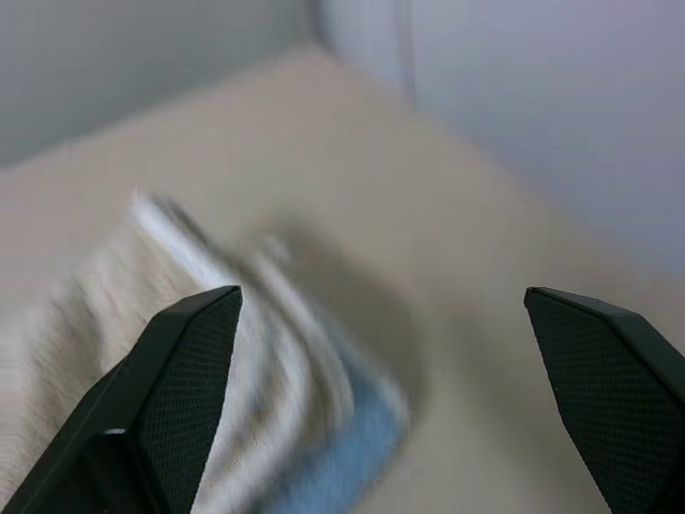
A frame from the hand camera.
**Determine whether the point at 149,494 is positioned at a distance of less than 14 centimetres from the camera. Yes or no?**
Yes.

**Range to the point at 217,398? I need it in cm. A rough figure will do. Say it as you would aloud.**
Nine centimetres.

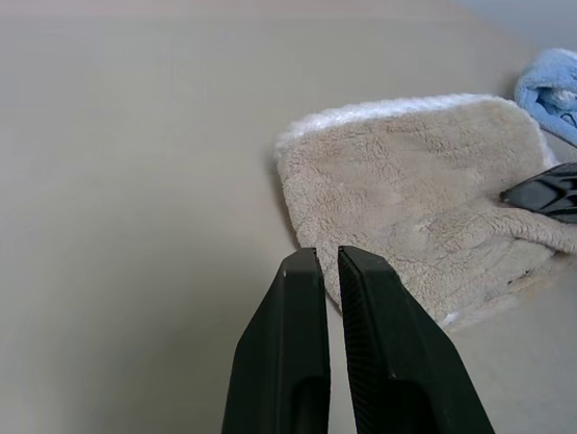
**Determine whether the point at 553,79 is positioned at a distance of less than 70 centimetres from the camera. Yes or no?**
Yes.

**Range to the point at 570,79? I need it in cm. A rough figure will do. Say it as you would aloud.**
Thirty-four centimetres.

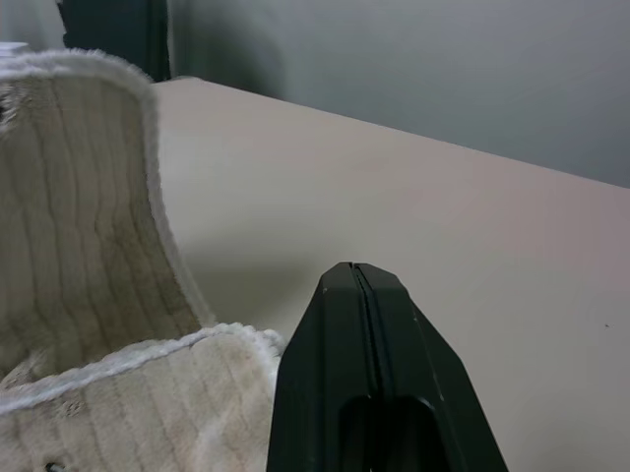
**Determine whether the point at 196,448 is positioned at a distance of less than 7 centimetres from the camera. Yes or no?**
No.

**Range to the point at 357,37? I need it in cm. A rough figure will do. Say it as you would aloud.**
Eighty-two centimetres.

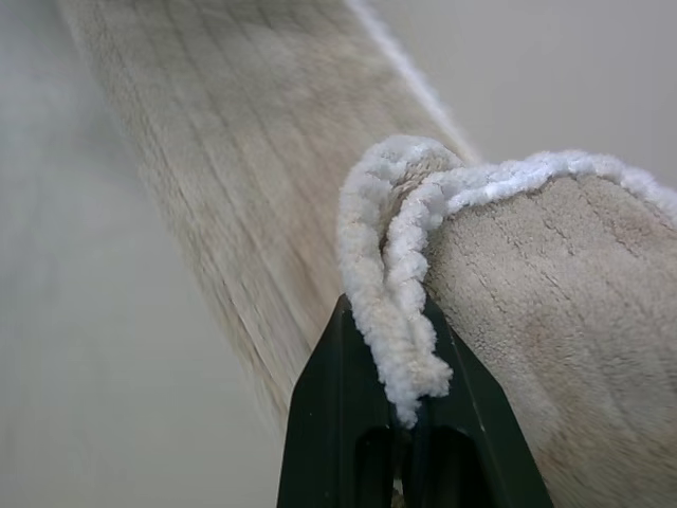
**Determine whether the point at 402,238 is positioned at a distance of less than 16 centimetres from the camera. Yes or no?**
Yes.

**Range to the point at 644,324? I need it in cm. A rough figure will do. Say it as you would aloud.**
Nine centimetres.

